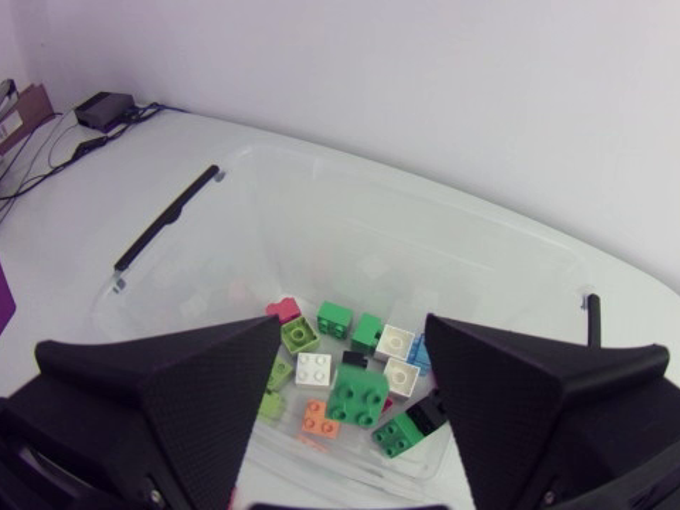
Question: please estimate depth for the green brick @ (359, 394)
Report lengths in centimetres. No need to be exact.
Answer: approx. 25 centimetres

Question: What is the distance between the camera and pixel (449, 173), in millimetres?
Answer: approx. 477 millimetres

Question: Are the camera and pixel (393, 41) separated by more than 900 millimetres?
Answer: no

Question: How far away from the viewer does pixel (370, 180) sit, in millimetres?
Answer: approx. 218 millimetres

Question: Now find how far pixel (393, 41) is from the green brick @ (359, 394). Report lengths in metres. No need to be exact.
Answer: approx. 0.42 metres

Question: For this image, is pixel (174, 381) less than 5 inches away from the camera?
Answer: yes

